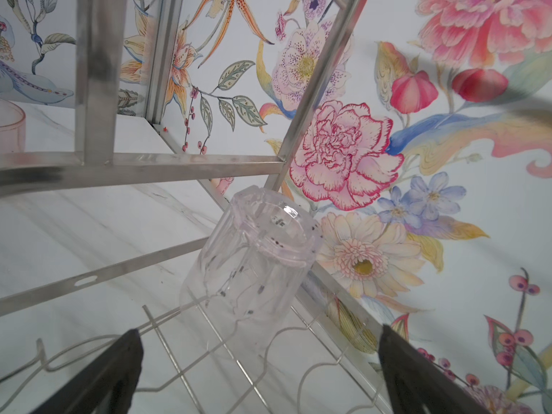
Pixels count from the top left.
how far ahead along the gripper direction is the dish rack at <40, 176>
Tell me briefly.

3.4 centimetres in the pointing direction.

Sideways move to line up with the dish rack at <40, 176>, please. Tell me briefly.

Roughly 8.9 centimetres to the left.

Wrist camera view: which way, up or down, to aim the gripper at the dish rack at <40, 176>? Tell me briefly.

Shift up, then it points at the dish rack at <40, 176>.

